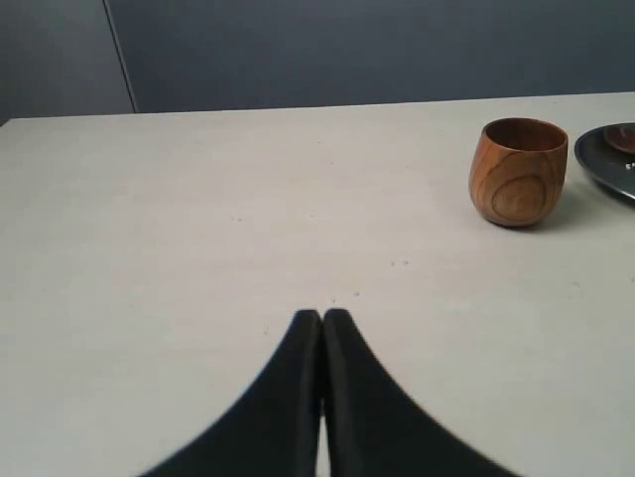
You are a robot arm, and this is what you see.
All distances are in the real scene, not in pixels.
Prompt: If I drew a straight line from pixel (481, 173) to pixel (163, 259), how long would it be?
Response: 276 mm

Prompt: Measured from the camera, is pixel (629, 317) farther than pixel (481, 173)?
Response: No

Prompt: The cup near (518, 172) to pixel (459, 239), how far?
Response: 72 mm

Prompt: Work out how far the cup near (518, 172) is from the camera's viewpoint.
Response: 387 mm

